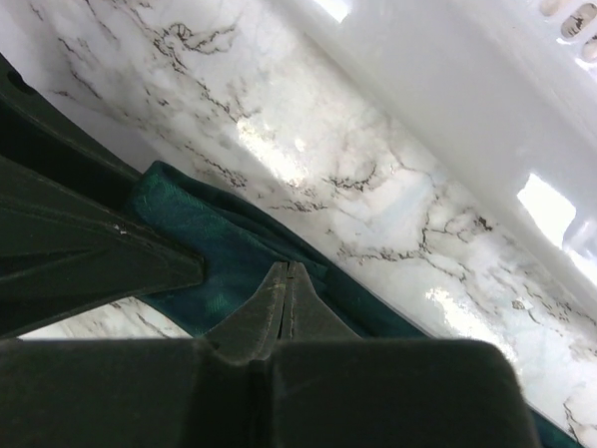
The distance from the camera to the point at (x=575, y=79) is 12.6 centimeters.
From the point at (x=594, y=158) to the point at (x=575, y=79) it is 2.8 centimeters.
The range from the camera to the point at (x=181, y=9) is 15.2 centimeters.
